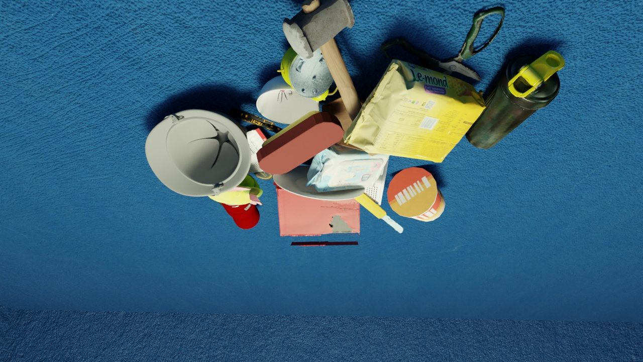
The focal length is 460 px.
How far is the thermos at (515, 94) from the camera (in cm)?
82.3
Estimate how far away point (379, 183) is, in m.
1.092
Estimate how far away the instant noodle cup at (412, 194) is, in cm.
115.8
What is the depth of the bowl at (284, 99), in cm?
84.5
